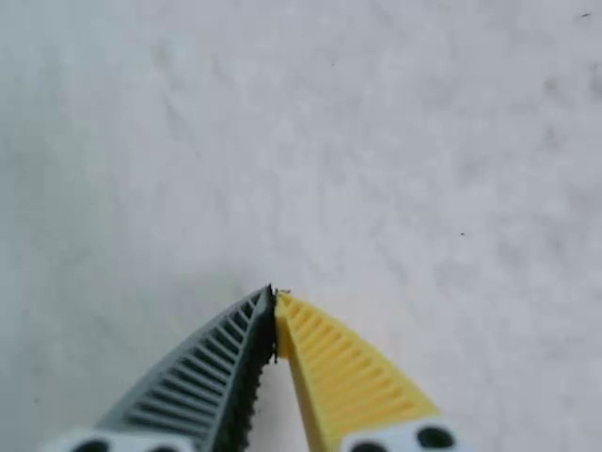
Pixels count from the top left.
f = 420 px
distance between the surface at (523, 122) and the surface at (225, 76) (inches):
4.3
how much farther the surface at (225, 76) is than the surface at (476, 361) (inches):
1.1
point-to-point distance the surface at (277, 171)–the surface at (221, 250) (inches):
1.4
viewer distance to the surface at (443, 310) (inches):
5.6
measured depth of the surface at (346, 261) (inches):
5.8
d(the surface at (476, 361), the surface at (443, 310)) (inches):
0.7
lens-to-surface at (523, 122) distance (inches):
5.8
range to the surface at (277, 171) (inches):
6.1
